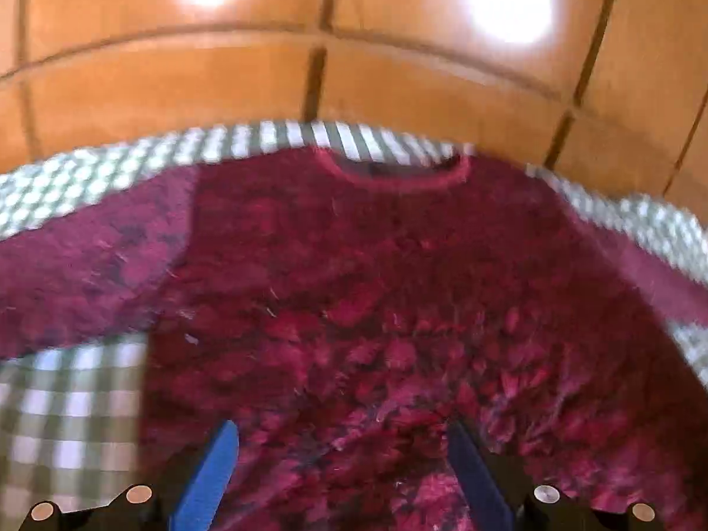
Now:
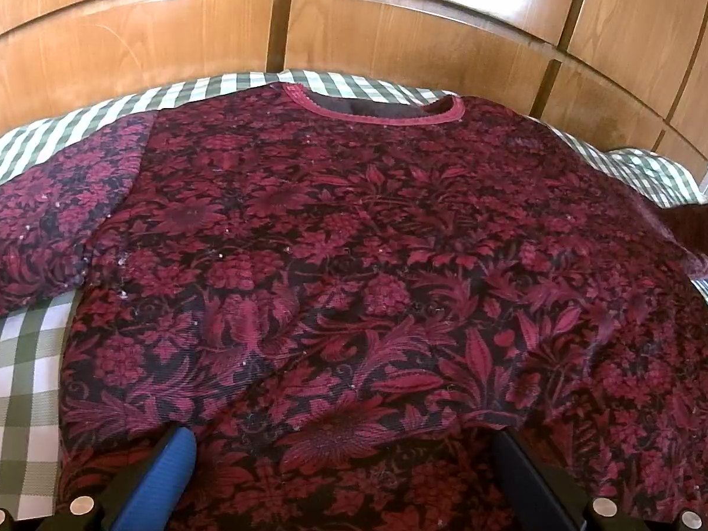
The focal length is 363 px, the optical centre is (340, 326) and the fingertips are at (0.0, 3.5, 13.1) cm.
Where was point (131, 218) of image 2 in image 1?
[189, 276]
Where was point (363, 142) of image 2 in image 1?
[382, 209]
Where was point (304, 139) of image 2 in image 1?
[331, 206]
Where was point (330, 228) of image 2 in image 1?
[355, 295]
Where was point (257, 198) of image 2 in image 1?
[293, 266]
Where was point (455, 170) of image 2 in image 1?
[458, 235]
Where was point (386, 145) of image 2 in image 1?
[400, 213]
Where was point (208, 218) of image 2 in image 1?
[255, 281]
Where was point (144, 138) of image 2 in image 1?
[192, 196]
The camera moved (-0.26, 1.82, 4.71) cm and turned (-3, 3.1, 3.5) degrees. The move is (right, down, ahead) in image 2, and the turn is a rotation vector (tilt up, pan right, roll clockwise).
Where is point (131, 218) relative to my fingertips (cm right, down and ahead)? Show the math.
Same point in image 1: (189, 276)
Lens distortion: too large to triangulate
Estimated depth ~ 14.4 cm
Right of the camera ~ -9.8 cm
Down from the camera ~ -5.1 cm
Offset = (right, down, depth) - fingertips = (-9.8, -5.1, 14.4) - (0.0, 3.5, 13.1) = (-9.8, -8.6, 1.3) cm
Between the fingers? no
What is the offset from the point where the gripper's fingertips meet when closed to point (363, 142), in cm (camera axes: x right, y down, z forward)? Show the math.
Same point in image 1: (382, 209)
Lens distortion: too large to triangulate
Estimated depth ~ 20.7 cm
Right of the camera ~ 1.5 cm
Down from the camera ~ -11.6 cm
Offset = (right, down, depth) - fingertips = (1.5, -11.6, 20.7) - (0.0, 3.5, 13.1) = (1.5, -15.1, 7.6) cm
Between the fingers? no
